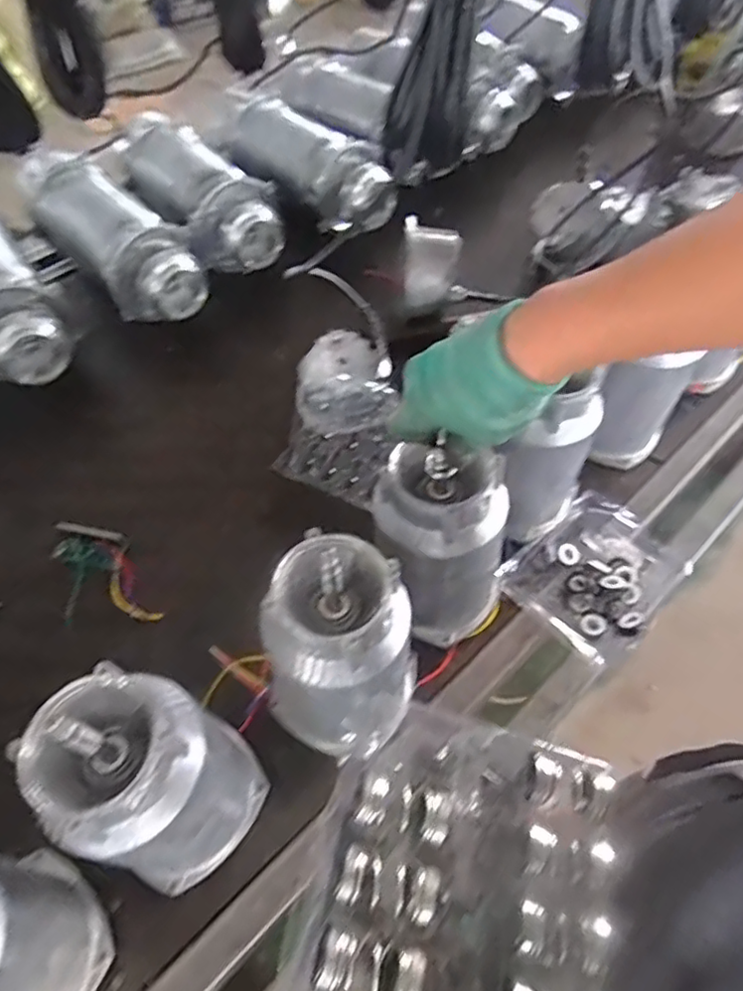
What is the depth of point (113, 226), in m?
0.883
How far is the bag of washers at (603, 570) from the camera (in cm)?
68.1
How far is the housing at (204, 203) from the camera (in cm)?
100.3
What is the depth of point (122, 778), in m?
0.425
